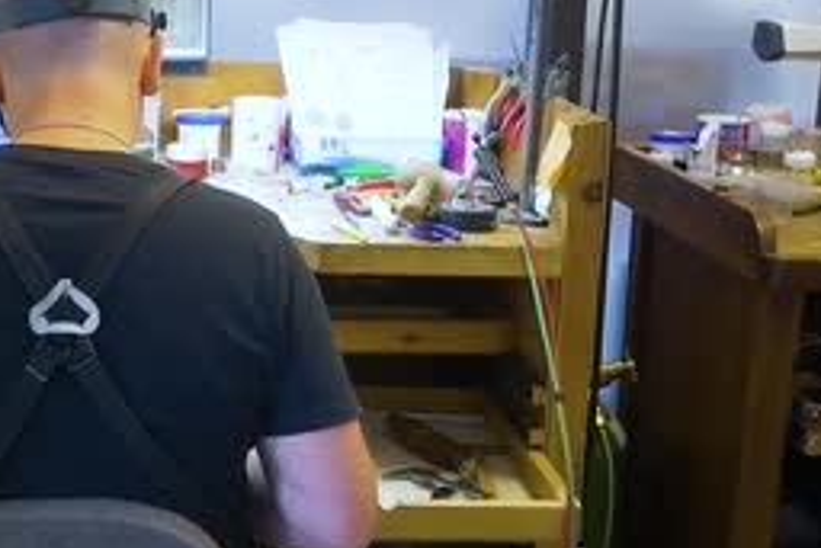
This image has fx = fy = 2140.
| the paper note near (363, 91) span across | 0.7 feet |
| proximity winner the paper note near (363, 91) vs the head magnifier headband near (68, 8) | the head magnifier headband |
